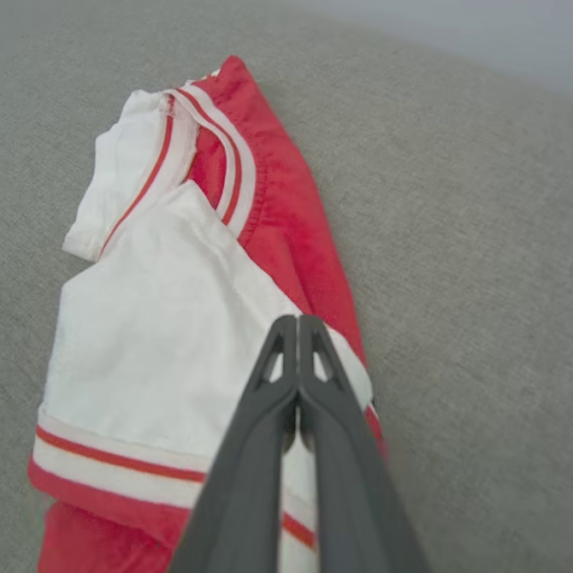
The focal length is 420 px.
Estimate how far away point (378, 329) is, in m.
0.188
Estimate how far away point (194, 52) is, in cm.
31.3
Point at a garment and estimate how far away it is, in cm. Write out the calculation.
Location: (197, 232)
Edges: (49, 365), (350, 298)
Size in pixels = sqrt((350 - 49)**2 + (365 - 298)**2) = 308 px
Physical size ~ 12.4 cm
Depth = focal length * physical size / size in pixels = 420 * 12.4 / 308 = 16.9 cm
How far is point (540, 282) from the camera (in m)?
0.192
